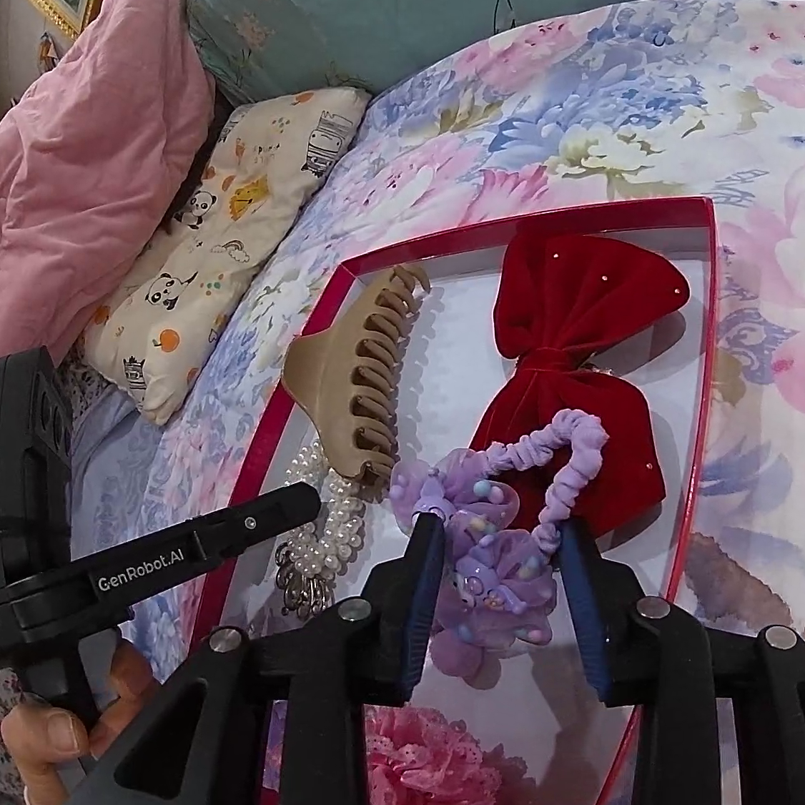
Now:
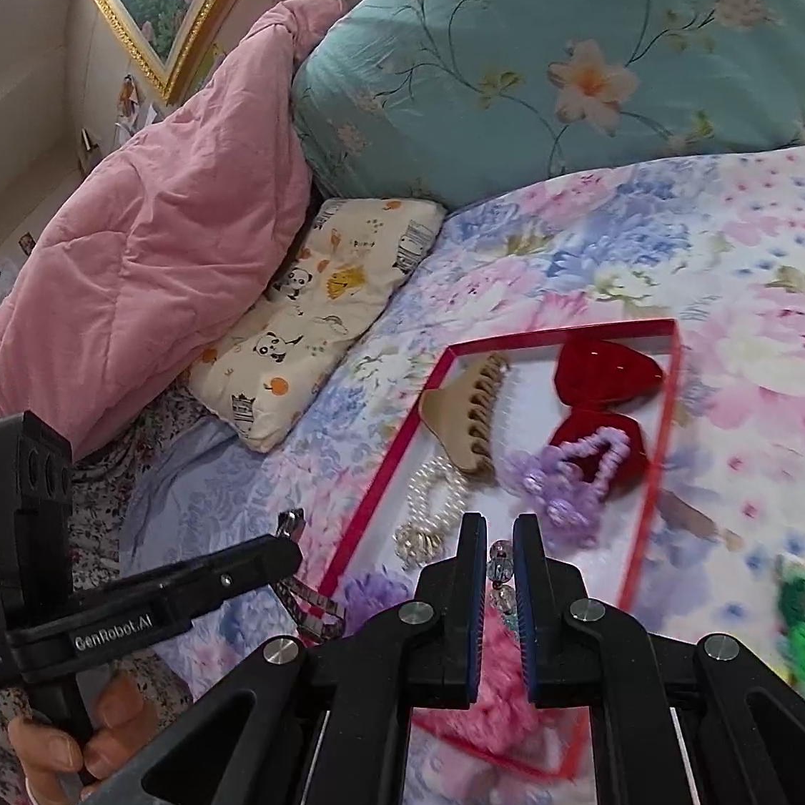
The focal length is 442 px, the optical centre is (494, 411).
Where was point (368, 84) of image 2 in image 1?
out of view
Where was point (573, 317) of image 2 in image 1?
[527, 202]
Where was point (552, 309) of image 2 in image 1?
[495, 194]
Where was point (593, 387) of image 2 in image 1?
[554, 322]
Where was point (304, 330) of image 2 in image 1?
[201, 264]
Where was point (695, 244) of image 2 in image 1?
[714, 101]
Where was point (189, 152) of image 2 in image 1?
[72, 90]
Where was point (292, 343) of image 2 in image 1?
[187, 283]
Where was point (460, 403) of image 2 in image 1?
[342, 358]
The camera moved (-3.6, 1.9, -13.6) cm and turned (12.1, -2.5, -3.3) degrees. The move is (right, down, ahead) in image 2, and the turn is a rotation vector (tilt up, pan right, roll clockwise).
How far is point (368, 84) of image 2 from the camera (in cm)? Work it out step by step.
Match in image 1: out of view, so can't triangulate
Depth ≈ 46.7 cm
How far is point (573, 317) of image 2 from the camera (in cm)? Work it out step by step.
Match in image 1: (527, 202)
Lens distortion: too large to triangulate
Depth ≈ 37.2 cm
